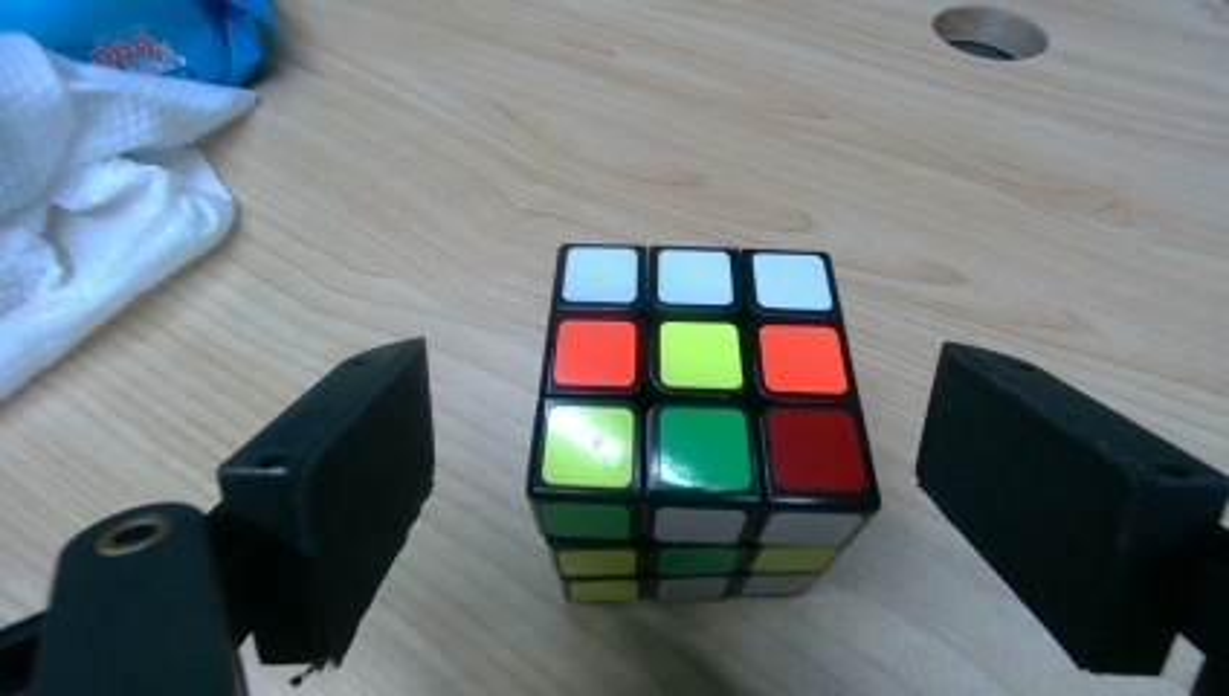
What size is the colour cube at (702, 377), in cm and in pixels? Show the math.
True size ≈ 7.3 cm
Edges: (702, 250), (702, 598)
Size in pixels = 598 - 250 = 348 px
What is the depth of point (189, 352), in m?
0.185
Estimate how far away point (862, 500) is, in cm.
9.7
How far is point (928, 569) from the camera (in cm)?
14.6
